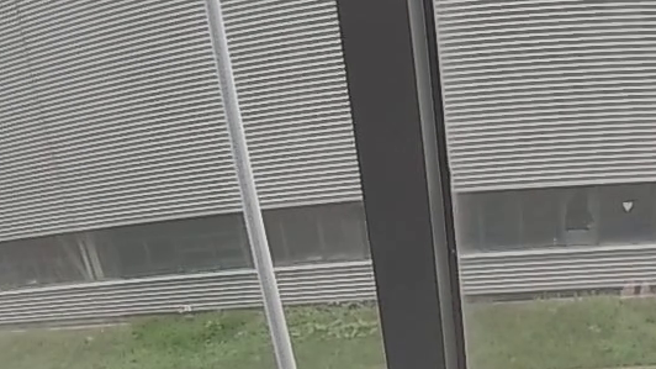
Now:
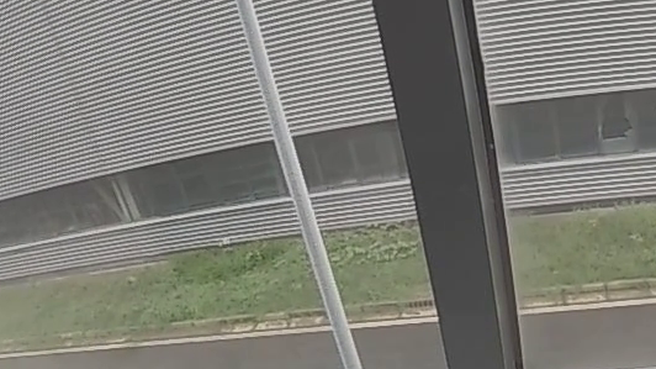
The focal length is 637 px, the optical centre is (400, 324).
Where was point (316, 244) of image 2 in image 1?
[277, 318]
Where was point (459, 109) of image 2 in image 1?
[421, 191]
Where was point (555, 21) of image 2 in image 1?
[522, 115]
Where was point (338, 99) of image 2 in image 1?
[307, 175]
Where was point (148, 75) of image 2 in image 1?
[125, 138]
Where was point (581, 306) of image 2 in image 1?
out of view
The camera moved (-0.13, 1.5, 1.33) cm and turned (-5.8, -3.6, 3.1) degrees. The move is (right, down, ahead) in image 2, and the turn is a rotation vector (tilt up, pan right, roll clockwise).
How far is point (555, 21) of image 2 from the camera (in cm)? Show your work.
Match in image 1: (522, 115)
Lens distortion: too large to triangulate
Depth by eye ≈ 60.6 cm
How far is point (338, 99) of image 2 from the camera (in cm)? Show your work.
Match in image 1: (307, 175)
Lens distortion: too large to triangulate
Depth by eye ≈ 70.8 cm
